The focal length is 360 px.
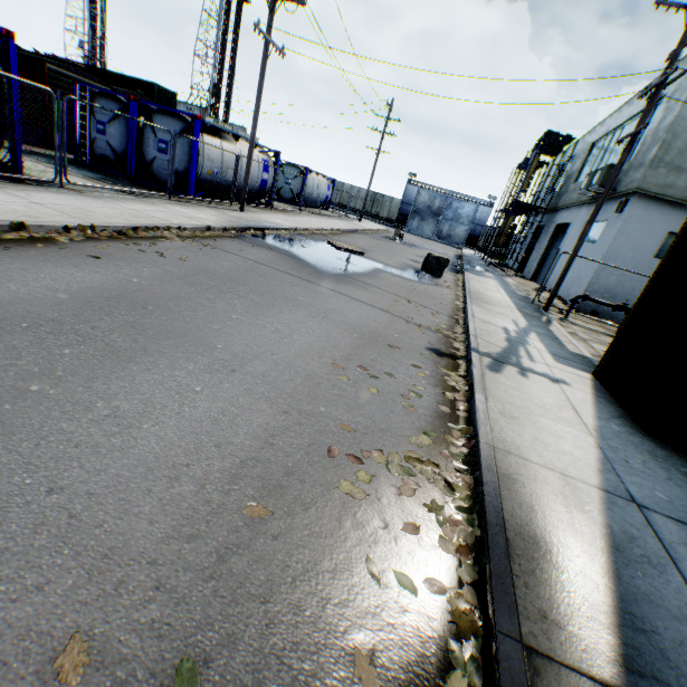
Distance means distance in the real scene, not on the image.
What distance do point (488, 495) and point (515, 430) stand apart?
1383mm

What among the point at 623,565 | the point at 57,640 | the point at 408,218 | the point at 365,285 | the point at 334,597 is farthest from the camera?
the point at 408,218

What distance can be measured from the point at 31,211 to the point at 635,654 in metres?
9.73

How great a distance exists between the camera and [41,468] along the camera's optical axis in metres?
2.25

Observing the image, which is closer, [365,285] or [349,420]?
[349,420]

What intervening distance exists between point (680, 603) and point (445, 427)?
2.16 metres

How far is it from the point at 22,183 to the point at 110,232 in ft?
11.6

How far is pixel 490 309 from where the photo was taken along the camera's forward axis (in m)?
10.4

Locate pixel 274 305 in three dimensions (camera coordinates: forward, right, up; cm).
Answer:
(623, -120, 66)

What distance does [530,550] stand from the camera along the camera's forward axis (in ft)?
7.95

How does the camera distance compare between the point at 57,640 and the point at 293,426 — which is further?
the point at 293,426

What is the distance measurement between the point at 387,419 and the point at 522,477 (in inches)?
54.0

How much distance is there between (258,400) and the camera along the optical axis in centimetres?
353

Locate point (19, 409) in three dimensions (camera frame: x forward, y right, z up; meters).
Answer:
(2.64, -2.36, -0.48)

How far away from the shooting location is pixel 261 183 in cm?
1940

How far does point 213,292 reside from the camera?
602 cm

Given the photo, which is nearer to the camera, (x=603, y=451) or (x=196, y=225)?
(x=603, y=451)

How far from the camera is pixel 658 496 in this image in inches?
138

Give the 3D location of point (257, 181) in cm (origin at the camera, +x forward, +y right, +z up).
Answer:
(1892, -450, 849)

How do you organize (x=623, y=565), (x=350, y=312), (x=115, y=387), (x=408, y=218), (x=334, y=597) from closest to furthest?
1. (x=334, y=597)
2. (x=623, y=565)
3. (x=115, y=387)
4. (x=350, y=312)
5. (x=408, y=218)

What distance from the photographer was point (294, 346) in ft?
16.1

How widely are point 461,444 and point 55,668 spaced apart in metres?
3.33

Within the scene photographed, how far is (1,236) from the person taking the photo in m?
5.65
